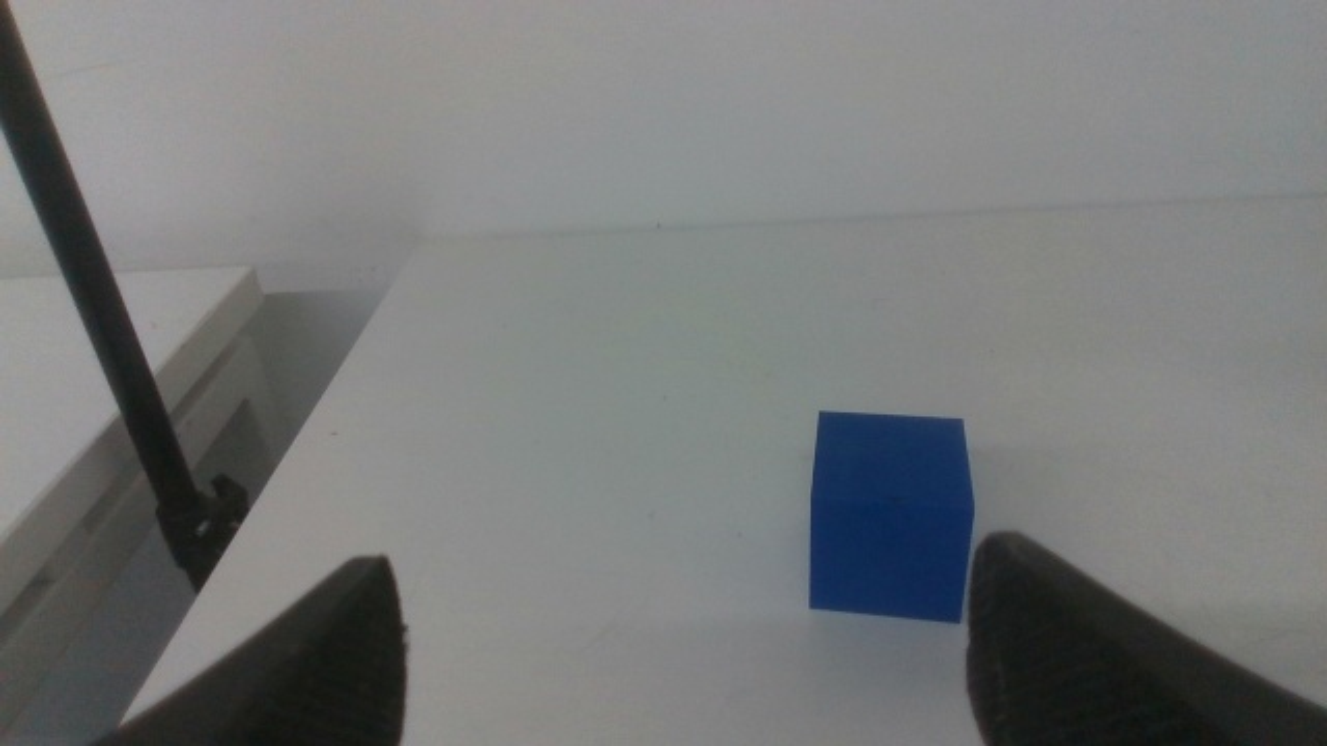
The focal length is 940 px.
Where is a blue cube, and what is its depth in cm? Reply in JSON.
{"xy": [892, 514], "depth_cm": 30.2}
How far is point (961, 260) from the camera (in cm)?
56.7
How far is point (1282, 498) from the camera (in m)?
0.36
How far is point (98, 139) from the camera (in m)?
0.62
